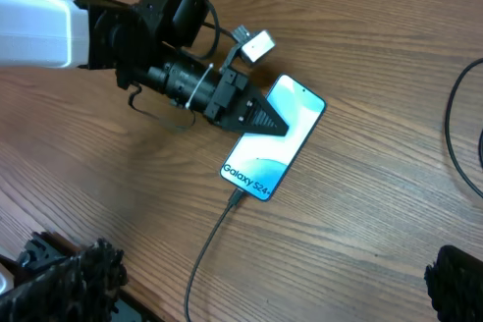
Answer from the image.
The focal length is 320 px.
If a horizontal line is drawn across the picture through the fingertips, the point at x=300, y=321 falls below it.
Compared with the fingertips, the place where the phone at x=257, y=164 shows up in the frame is higher.
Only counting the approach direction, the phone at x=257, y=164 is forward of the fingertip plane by 0.305 m.
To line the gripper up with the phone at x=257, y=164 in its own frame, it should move 0.034 m left and 0.131 m down.
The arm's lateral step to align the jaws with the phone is 0.034 m left.
